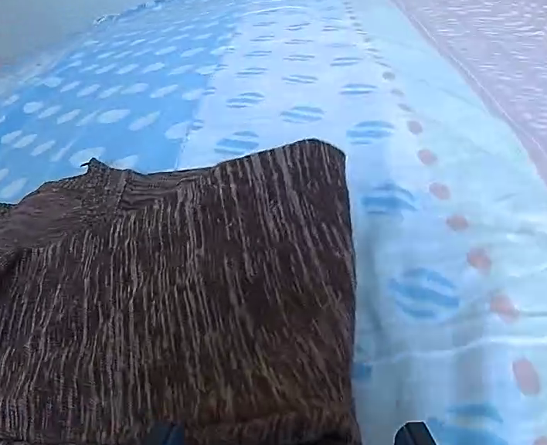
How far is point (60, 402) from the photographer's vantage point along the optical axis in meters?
0.165

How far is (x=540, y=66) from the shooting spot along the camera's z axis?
1.222 ft

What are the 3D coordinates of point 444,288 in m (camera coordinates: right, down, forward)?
(0.071, 0.026, 0.186)

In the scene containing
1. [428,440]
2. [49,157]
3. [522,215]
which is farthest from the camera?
[49,157]

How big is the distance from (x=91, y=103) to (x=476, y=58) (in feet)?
1.330

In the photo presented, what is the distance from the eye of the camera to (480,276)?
186mm

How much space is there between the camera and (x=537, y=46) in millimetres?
418

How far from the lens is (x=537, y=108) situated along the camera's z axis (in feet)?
0.993

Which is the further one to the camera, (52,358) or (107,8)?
(107,8)

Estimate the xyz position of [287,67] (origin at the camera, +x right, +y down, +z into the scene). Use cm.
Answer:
(1.3, -14.7, 43.3)

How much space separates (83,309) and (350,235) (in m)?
0.128

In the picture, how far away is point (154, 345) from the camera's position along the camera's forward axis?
181mm

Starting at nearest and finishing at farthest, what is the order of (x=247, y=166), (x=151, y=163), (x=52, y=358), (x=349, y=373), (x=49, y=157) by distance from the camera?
1. (x=349, y=373)
2. (x=52, y=358)
3. (x=247, y=166)
4. (x=151, y=163)
5. (x=49, y=157)

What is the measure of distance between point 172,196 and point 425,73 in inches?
9.62

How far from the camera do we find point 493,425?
0.131 m

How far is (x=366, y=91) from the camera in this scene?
1.169 ft

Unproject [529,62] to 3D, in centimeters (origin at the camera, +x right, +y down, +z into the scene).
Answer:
(23.3, -15.9, 38.0)

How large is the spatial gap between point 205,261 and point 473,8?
563mm

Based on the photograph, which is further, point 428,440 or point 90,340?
point 90,340

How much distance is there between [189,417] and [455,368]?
0.095 m

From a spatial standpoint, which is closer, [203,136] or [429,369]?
[429,369]

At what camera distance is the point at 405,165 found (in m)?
0.264

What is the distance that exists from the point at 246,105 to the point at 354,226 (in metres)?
0.179
